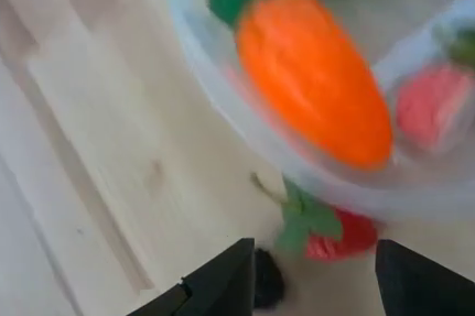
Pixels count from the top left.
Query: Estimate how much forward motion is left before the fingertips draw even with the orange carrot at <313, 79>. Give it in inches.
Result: Estimated 1.0 inches.
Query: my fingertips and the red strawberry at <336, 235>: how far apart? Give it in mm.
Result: Around 18 millimetres to the red strawberry at <336, 235>.
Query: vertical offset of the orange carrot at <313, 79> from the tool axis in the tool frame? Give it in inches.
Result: Shift 2.0 inches up.
